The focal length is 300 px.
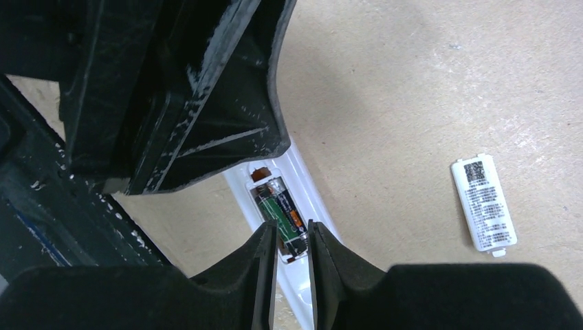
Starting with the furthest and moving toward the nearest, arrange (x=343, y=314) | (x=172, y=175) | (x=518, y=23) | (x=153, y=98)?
(x=518, y=23), (x=172, y=175), (x=153, y=98), (x=343, y=314)

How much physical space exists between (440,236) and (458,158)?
0.050m

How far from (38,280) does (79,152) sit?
0.202 ft

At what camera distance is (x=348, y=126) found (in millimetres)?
189

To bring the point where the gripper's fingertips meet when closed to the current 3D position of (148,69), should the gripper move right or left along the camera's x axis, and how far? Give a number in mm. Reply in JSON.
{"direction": "left", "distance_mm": 40}

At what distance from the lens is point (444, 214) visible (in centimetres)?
18.7

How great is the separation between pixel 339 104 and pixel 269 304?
0.125 metres

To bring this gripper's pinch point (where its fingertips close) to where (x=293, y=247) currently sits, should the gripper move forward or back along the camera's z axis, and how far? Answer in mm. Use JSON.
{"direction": "forward", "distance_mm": 33}

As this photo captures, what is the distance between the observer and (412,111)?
0.183 meters

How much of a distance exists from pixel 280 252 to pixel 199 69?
0.436 feet

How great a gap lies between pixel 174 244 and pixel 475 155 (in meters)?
0.210

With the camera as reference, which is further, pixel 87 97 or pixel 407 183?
pixel 407 183

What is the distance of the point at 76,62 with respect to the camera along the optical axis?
0.073 m

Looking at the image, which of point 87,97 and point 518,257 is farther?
point 518,257

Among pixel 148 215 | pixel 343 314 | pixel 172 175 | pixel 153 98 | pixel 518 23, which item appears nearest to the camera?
pixel 343 314

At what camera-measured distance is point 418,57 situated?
0.179 meters

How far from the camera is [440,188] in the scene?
186mm

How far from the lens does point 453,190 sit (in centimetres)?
18.5

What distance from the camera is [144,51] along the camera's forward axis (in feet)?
0.222

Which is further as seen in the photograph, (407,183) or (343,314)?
(407,183)

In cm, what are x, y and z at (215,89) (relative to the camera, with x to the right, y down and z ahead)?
(-2.7, -2.7, 10.0)

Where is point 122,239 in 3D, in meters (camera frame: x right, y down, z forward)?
(-0.129, 0.052, 0.219)

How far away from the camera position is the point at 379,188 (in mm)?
191

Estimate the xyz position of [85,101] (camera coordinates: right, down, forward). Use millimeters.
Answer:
(-51, -16, 71)

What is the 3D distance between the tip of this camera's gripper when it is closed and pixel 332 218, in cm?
5.6

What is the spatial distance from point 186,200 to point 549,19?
249 mm

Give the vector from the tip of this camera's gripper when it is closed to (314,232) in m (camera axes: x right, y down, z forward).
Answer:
(0.009, 0.001, -0.021)
